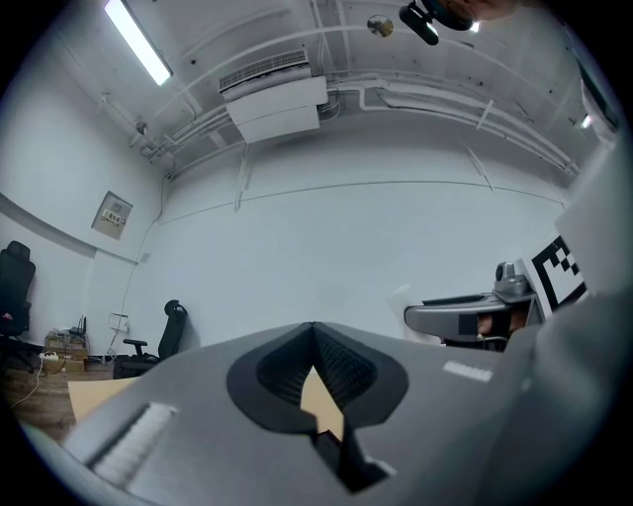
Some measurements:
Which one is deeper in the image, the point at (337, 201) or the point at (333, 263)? the point at (337, 201)
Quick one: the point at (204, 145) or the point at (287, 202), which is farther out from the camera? the point at (204, 145)
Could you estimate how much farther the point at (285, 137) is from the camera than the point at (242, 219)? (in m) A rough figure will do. 0.4 m
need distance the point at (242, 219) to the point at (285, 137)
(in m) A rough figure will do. 1.4 m
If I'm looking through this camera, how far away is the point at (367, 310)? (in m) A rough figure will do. 0.9 m
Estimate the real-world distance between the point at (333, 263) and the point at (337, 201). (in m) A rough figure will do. 0.5 m
